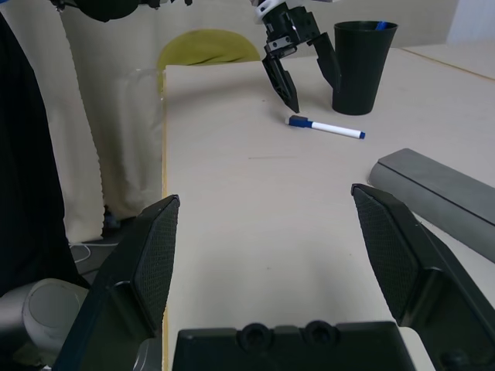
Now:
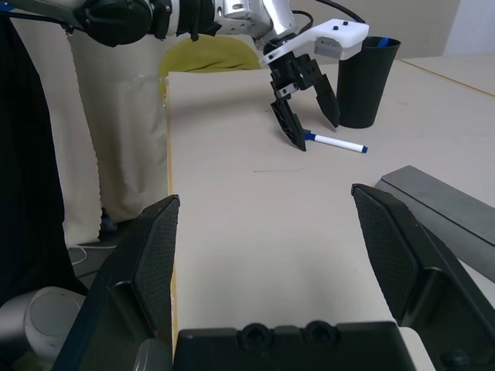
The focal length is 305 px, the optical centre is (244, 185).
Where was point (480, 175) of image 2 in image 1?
[481, 158]
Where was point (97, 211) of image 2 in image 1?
[100, 209]
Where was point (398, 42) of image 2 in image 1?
[395, 25]
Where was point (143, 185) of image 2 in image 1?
[145, 182]
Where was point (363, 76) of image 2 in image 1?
[360, 61]
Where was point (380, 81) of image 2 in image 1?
[377, 66]
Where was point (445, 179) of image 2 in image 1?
[444, 163]
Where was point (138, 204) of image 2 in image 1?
[140, 202]
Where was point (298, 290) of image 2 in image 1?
[292, 273]
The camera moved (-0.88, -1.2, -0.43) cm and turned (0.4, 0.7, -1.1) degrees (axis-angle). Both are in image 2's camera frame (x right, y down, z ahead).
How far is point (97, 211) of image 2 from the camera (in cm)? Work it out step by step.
In image 1: (100, 209)
Lens distortion: small
Corrected for the turn = (100, 209) rotated by (-0.4, -0.7, 1.1) degrees = (95, 208)
Disparity in y = 208 - 211 = -3 px, too small to triangulate
Depth by eye ≈ 126.8 cm
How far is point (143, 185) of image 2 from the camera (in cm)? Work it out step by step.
In image 1: (145, 182)
Lens distortion: small
Corrected for the turn = (145, 182) rotated by (-0.4, -0.7, 1.1) degrees = (141, 182)
Disparity in y = 182 - 185 = -3 px, too small to triangulate
Depth by eye ≈ 136.6 cm
